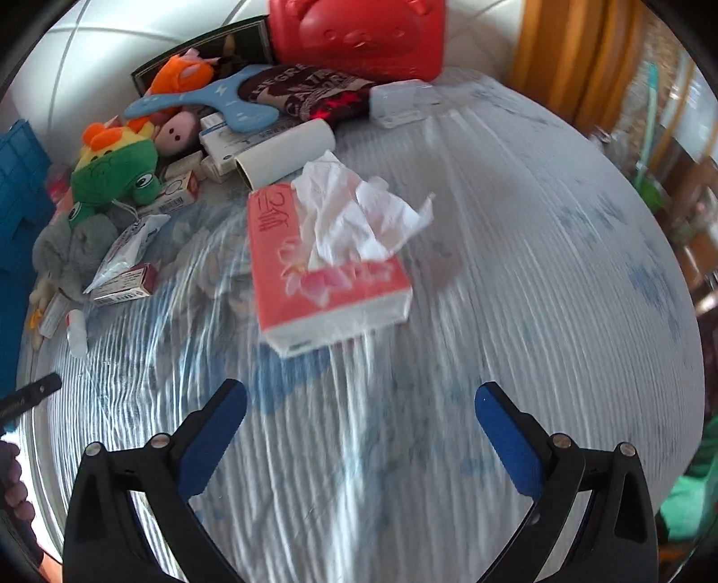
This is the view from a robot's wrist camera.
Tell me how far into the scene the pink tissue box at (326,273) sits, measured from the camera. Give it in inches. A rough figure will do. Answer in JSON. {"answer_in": 6}
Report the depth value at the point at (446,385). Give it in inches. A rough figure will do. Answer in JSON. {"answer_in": 7}
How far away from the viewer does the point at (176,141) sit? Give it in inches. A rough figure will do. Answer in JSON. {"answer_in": 10}
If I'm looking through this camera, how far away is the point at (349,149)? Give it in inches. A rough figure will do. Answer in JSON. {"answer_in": 11}
